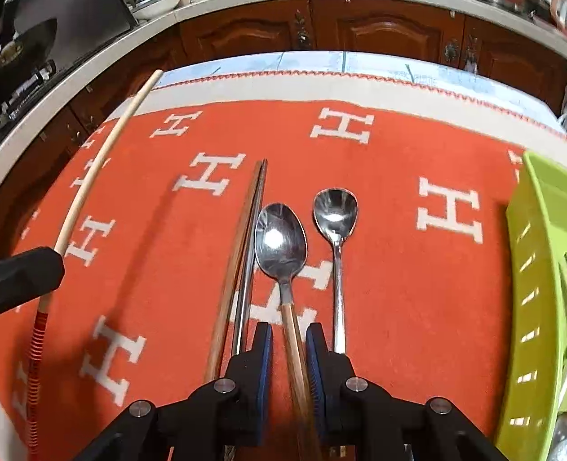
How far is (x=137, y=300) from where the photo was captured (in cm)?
14.8

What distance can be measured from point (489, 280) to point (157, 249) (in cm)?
20.2

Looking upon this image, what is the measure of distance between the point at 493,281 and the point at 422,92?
21.0cm

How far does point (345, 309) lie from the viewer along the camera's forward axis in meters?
0.126

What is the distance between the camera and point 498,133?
0.627 feet

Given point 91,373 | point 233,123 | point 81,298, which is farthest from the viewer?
point 233,123

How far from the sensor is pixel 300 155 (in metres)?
0.195

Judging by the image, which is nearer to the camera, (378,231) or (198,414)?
(198,414)

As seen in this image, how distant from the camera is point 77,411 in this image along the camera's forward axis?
108mm

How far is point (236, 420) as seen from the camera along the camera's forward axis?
0.061m

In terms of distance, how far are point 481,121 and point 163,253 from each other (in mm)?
297

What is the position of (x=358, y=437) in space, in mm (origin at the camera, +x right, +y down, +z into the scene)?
(21, 56, 58)

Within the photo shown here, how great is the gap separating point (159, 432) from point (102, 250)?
0.544ft

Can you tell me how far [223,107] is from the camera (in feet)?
0.854

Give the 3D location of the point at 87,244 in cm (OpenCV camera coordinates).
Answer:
(-16.1, 0.6, 18.5)

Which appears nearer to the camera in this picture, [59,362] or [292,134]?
[59,362]

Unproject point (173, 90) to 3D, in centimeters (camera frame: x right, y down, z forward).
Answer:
(-15.2, -20.0, 32.8)

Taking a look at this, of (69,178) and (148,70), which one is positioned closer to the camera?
(69,178)

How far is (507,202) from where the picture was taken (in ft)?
0.482

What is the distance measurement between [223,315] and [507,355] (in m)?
0.152

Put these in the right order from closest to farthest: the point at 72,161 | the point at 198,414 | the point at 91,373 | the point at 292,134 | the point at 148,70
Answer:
the point at 198,414 → the point at 91,373 → the point at 292,134 → the point at 72,161 → the point at 148,70

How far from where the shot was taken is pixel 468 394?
90mm

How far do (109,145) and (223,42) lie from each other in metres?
0.663
